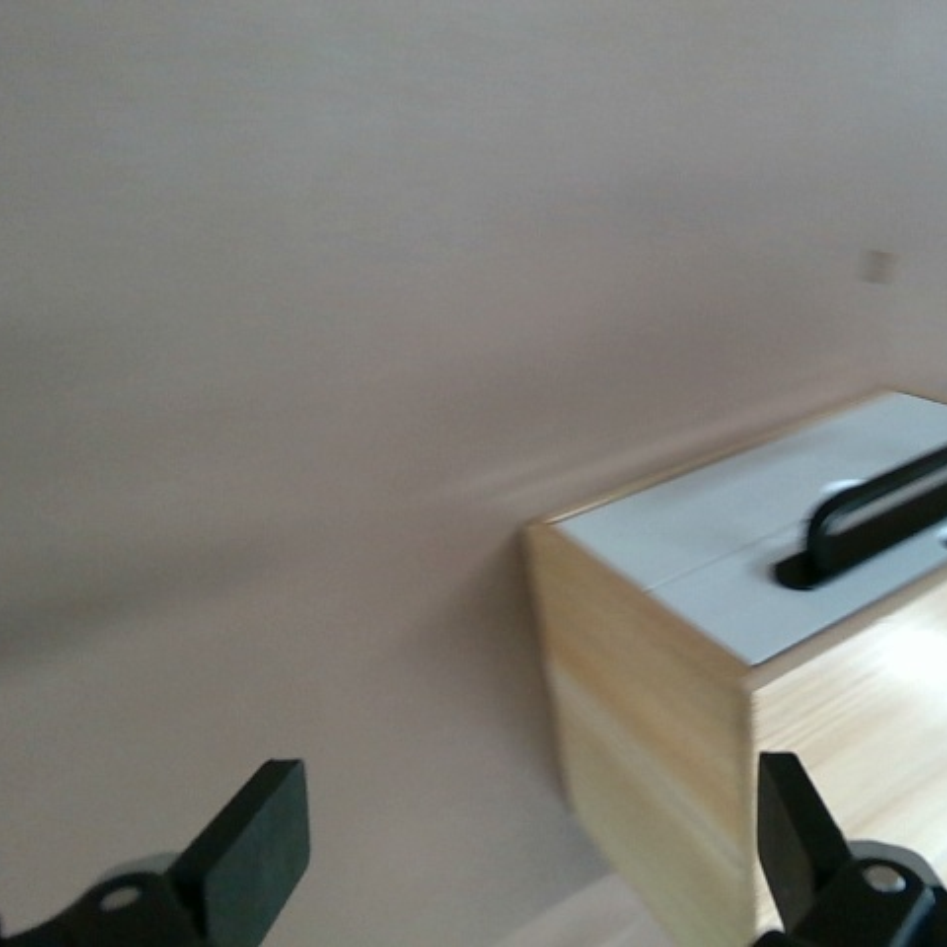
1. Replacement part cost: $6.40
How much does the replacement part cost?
$6.40
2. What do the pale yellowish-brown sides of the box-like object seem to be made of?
Wood, or a wood-look material
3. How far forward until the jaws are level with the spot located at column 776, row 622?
184 mm
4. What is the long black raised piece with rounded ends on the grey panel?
A handle
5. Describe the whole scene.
A box-like object with light wood-grain sides and a pale grey panel carrying a black handle sits at the right, against a plain greyish-beige background. Two dark gripper fingers reach in from the bottom corners. The picture is a little blurry, and light glares off the front of the box.
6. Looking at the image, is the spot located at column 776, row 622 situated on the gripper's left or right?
Right
